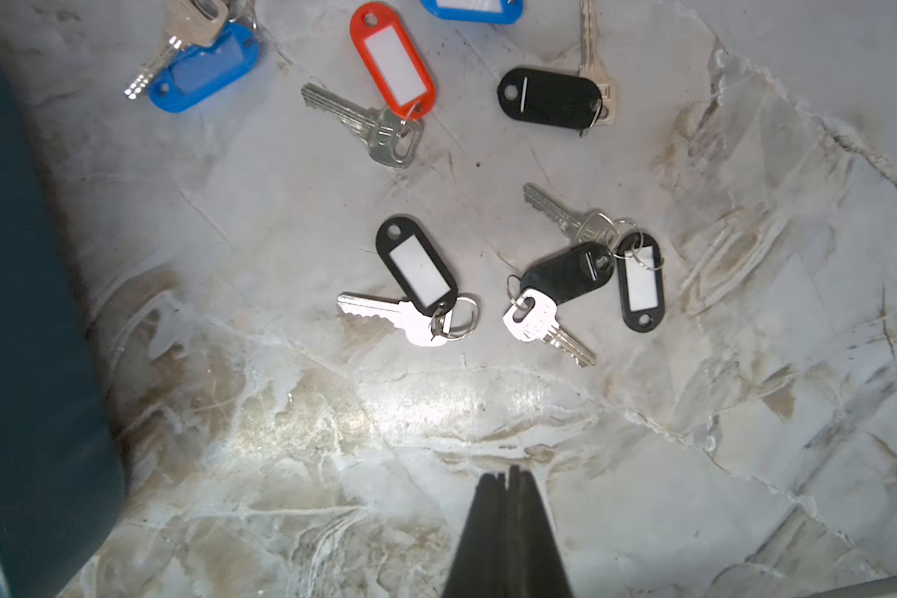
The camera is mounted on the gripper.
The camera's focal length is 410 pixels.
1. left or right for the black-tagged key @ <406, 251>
left
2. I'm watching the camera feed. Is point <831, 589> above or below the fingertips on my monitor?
below
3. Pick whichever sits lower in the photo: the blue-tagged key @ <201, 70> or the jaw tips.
the jaw tips
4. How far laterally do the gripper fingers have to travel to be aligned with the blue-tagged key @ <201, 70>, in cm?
12.8 centimeters left
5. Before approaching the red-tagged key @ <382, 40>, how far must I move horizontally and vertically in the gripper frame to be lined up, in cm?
5.6 centimeters left and 9.0 centimeters up
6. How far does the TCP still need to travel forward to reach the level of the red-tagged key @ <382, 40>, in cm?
about 13.4 centimeters
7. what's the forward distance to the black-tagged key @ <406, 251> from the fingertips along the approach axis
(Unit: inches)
about 4.2 inches
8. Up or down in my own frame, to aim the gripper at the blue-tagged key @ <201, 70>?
up
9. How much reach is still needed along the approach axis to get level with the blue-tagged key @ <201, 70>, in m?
about 0.118 meters
